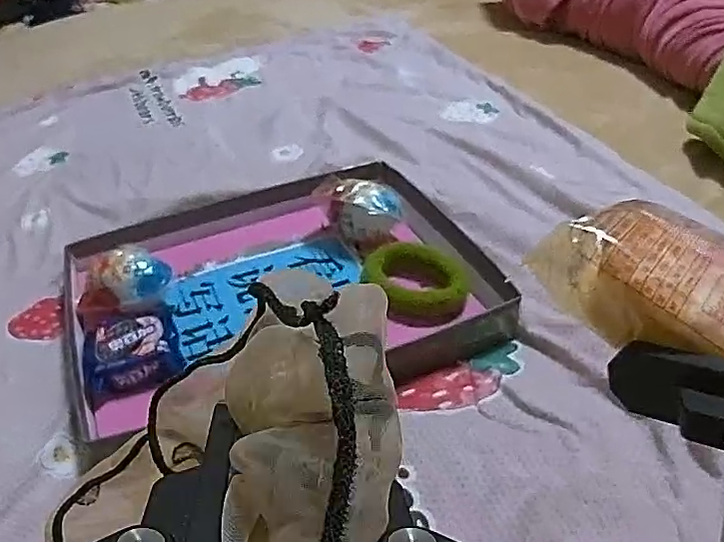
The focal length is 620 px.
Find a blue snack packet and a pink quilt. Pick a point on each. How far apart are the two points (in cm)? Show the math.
Blue snack packet: pixel (129, 352), depth ≈ 40.7 cm
Pink quilt: pixel (661, 5), depth ≈ 72.2 cm
Offset in the image plane ≈ 79.0 cm
Depth offset = 72.2 − 40.7 = 31.5 cm
Straight-line distance = √(offset in the image plane² + depth offset²) = √(79.0² + 31.5²) = 85.0 cm
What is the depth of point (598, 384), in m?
0.355
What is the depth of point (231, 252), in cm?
53.0
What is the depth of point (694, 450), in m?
0.294
